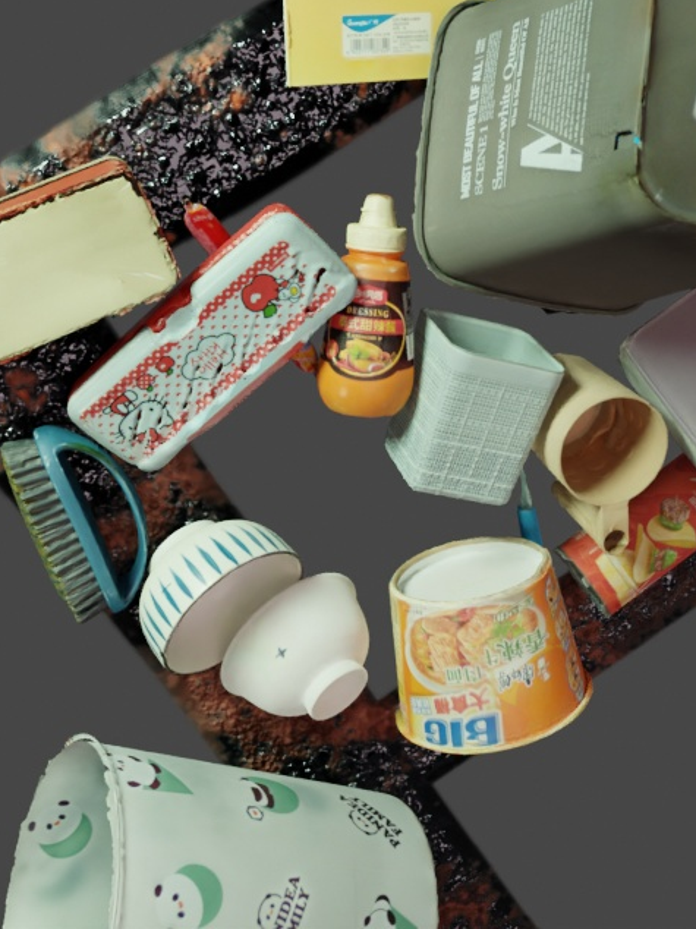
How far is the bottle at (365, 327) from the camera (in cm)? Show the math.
Edge pixels: (389, 195), (343, 415)
True span ≈ 15.3 cm
Apparent span = √((389 - 343)² + (415 - 195)²) = 225 px
Focal length ≈ 1340 px
Distance from the camera = focal length × true span / apparent span = 1340 × 15.3 / 225 = 91.1 cm
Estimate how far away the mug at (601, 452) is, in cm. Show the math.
Edge pixels: (643, 398), (581, 529)
True span ≈ 10.7 cm
Apparent span = √((643 - 581)² + (529 - 398)²) = 145 px
Distance from the camera = focal length × true span / apparent span = 1340 × 10.7 / 145 = 98.9 cm
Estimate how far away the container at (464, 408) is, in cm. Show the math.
Edge pixels: (497, 323), (450, 498)
True span ≈ 12.9 cm
Apparent span = √((497 - 450)² + (498 - 323)²) = 181 px
Distance from the camera = focal length × true span / apparent span = 1340 × 12.9 / 181 = 95.5 cm
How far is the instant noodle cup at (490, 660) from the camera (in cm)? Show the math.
Edge pixels: (488, 537), (488, 754)
True span ≈ 16.1 cm
Apparent span = 754 - 537 = 217 px
Distance from the camera = focal length × true span / apparent span = 1340 × 16.1 / 217 = 99.4 cm
